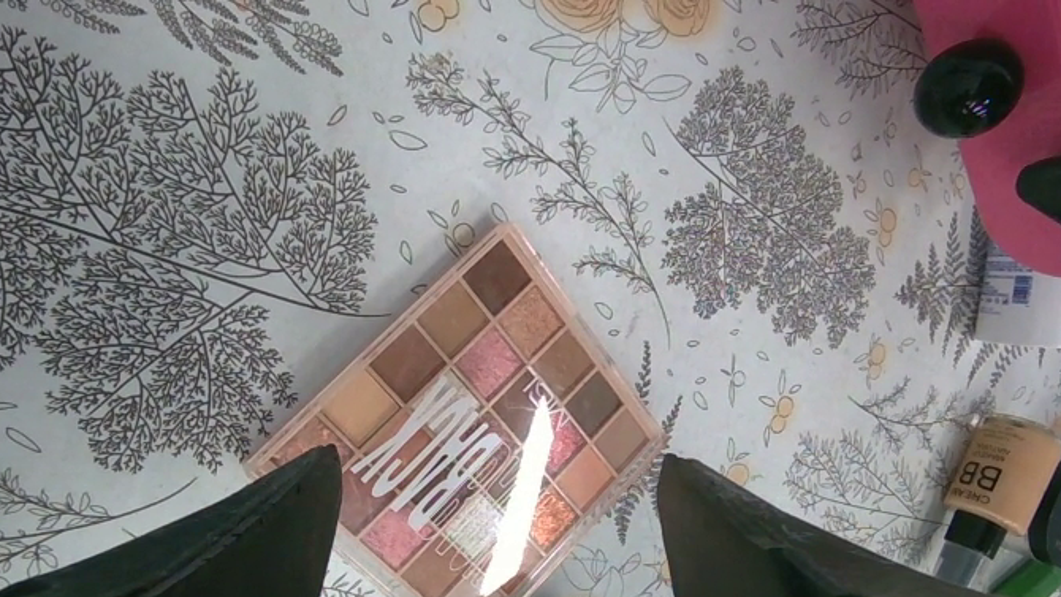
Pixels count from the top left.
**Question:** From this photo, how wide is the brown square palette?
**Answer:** Best guess: 0.105 m.

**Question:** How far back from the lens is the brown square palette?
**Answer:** About 0.224 m.

